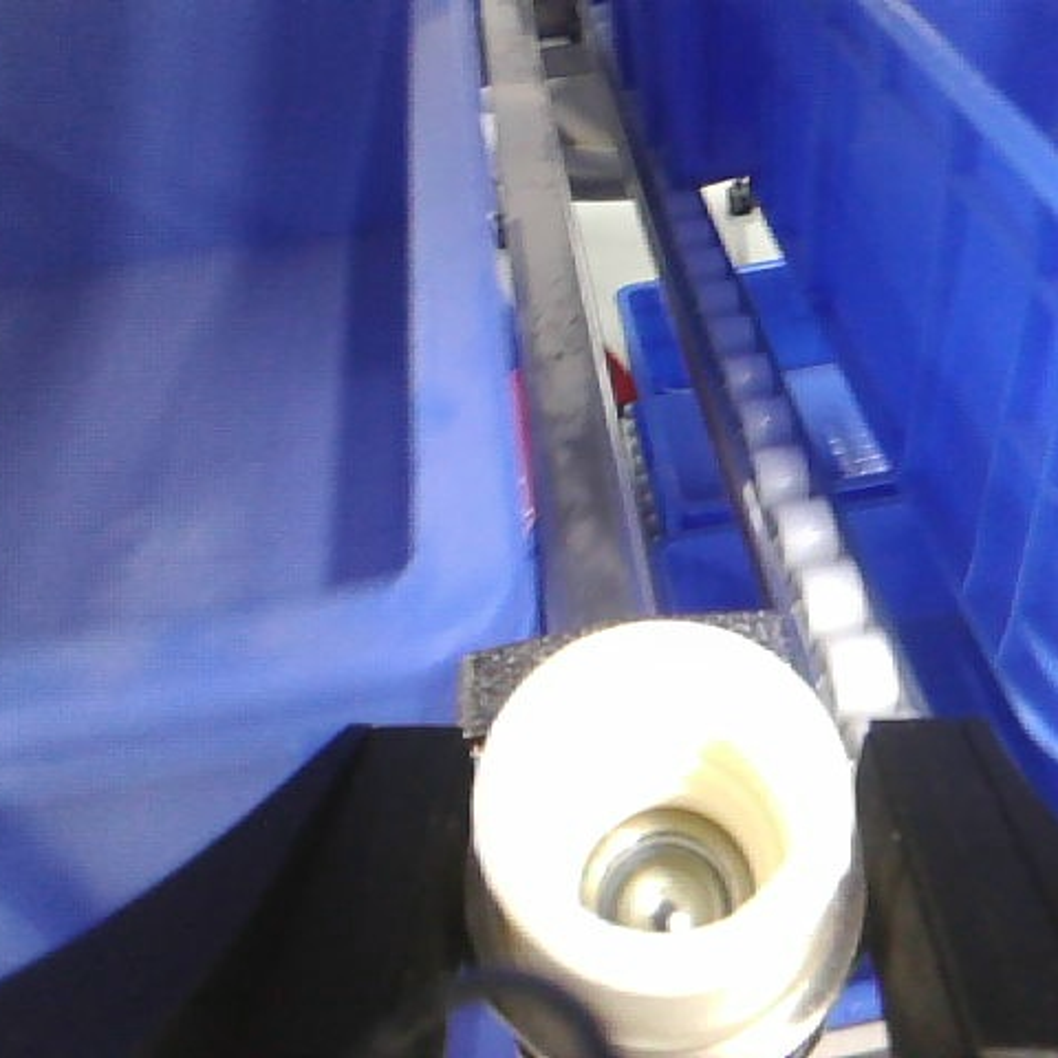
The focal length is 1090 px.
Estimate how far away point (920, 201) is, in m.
0.362
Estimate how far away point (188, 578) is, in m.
0.409
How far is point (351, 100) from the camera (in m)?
0.530
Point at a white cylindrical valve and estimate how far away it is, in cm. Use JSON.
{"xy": [662, 715], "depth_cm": 10.1}
